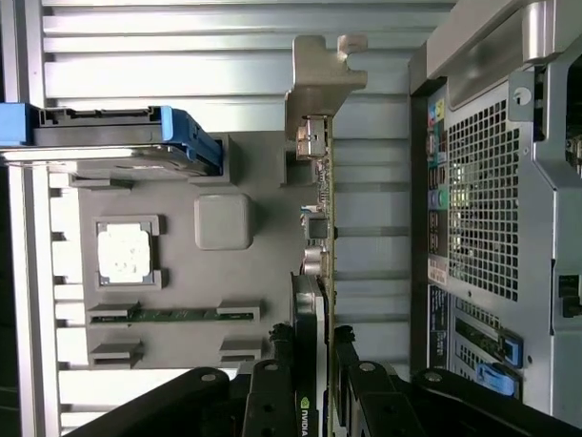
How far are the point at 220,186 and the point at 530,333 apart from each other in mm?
246

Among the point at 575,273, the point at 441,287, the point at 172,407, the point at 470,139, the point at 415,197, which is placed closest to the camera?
the point at 172,407

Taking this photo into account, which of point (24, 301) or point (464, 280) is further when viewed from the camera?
point (24, 301)

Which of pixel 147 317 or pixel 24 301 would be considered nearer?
pixel 147 317

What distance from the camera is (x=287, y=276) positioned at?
1.096 ft

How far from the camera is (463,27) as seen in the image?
22.4 centimetres

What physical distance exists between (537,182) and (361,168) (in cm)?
16.9

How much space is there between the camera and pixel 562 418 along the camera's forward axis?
17.3 centimetres

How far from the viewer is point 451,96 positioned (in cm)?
27.7

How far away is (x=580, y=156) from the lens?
0.316m

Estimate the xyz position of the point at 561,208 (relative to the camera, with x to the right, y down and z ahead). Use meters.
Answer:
(0.123, -0.005, 0.169)

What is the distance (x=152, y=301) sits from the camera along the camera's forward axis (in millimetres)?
332

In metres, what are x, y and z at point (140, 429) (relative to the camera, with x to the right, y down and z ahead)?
(-0.033, 0.046, 0.080)

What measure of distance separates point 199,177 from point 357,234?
14.6cm

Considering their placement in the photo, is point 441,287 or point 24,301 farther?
point 24,301

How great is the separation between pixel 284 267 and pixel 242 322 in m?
0.060

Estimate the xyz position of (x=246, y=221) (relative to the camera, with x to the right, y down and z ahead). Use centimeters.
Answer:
(-2.3, 0.2, 19.2)

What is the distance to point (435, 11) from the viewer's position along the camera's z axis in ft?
1.087

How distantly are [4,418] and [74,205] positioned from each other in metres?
1.359

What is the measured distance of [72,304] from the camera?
0.341 meters

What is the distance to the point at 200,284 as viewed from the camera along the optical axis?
0.333 metres

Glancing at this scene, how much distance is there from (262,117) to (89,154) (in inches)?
7.00

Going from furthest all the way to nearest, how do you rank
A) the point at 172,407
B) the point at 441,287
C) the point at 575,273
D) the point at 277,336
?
1. the point at 441,287
2. the point at 575,273
3. the point at 277,336
4. the point at 172,407
